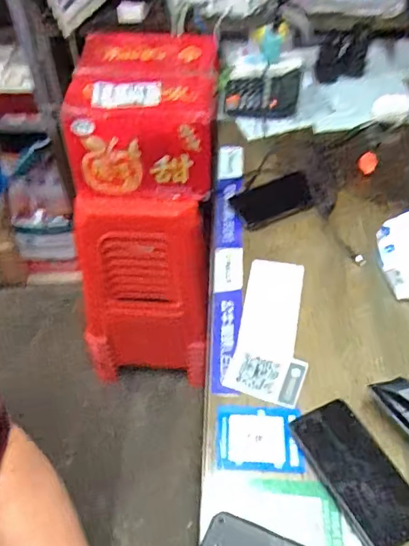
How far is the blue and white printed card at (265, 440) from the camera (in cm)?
58.5
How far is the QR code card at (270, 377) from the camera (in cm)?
63.1
